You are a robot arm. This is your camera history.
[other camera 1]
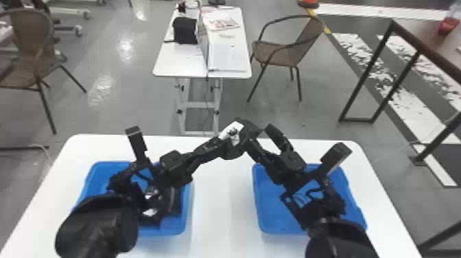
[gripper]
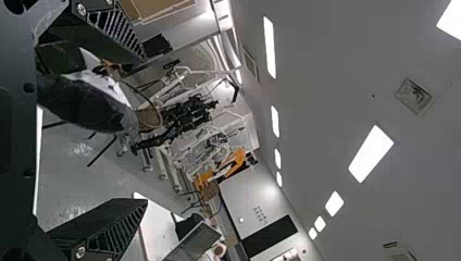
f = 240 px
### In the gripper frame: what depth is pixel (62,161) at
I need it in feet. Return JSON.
{"result_ft": 6.1}

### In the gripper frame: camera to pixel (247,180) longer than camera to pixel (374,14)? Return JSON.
{"result": true}

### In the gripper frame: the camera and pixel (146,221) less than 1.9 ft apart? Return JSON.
{"result": false}

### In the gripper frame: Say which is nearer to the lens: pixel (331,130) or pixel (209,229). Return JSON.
{"result": "pixel (209,229)"}

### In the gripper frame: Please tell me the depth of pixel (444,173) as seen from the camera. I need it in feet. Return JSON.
{"result_ft": 6.7}

